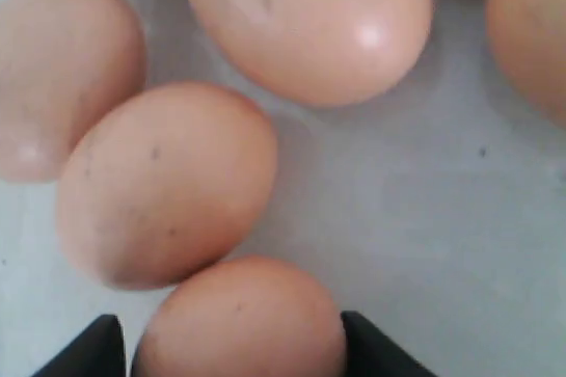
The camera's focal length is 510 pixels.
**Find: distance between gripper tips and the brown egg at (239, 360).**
~1.1 inches

